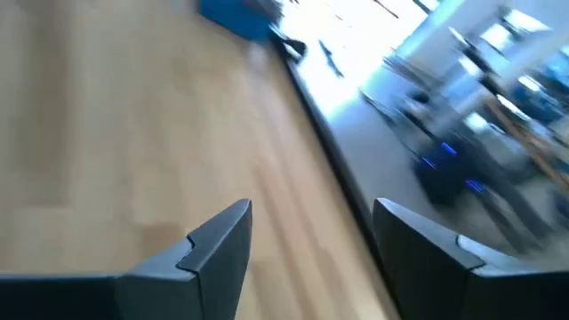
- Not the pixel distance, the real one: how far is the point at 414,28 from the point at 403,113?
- 49.2 inches
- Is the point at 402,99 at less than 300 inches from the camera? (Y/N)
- Y
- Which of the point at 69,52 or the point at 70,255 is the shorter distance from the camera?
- the point at 70,255
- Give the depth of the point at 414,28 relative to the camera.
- 148.3 inches
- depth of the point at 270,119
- 17.3 inches
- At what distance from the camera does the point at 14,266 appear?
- 7.1 inches
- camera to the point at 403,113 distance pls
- 135.3 inches
